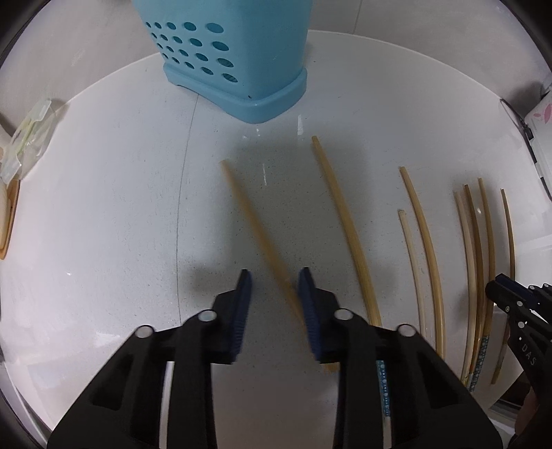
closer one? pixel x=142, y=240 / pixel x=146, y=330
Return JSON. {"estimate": "pixel x=146, y=330"}
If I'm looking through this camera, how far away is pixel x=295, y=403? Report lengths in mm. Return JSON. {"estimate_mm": 110}
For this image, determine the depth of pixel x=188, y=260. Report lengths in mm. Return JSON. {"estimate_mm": 135}
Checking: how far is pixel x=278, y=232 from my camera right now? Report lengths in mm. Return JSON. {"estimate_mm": 138}
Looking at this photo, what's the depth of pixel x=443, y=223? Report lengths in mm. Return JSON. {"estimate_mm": 135}
